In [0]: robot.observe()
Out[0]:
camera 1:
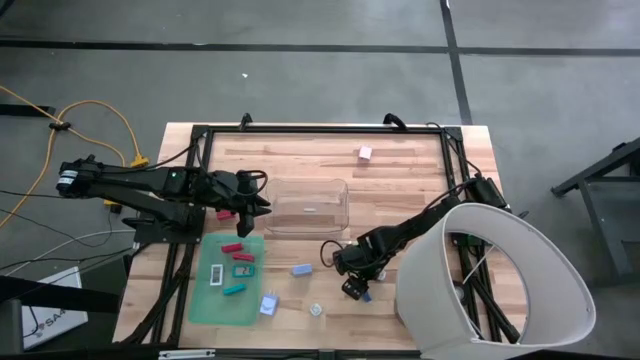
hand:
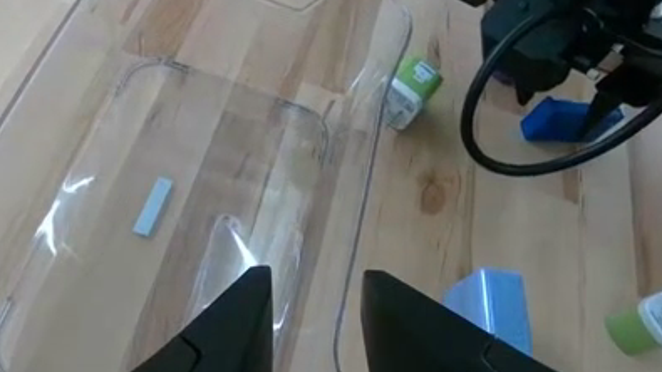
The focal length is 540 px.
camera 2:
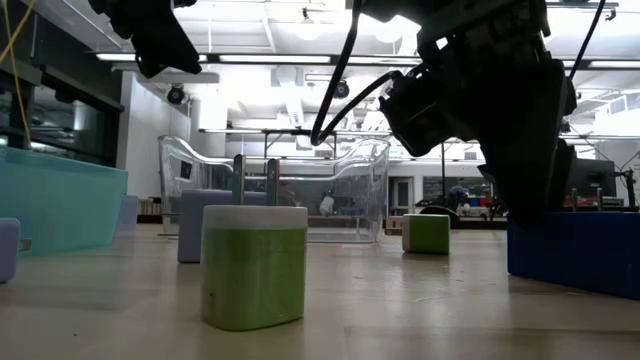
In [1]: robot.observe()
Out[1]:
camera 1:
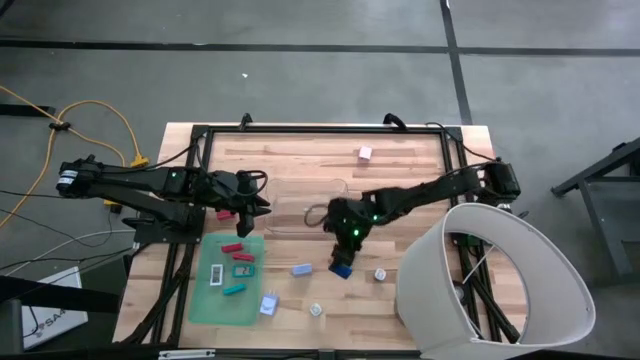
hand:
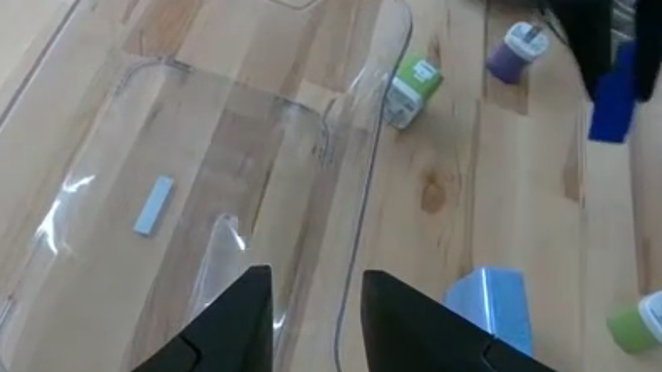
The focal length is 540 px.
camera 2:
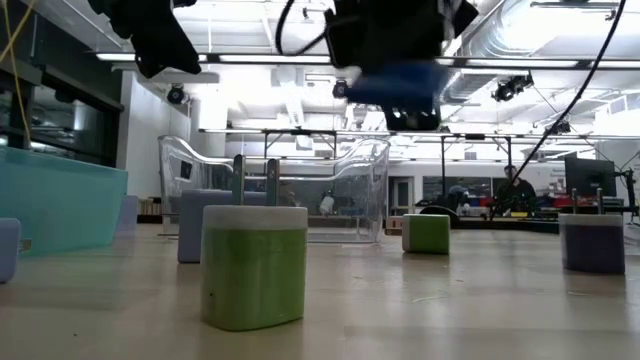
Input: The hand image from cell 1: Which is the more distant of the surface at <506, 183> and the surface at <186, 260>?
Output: surface at <506, 183>
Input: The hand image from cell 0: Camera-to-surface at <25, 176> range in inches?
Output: 11.8
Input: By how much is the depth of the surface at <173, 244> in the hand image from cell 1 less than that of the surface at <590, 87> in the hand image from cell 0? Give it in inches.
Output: 7.3
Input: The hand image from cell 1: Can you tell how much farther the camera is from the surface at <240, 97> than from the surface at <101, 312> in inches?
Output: 3.8
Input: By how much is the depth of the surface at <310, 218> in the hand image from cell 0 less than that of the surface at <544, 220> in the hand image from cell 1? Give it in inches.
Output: 2.2
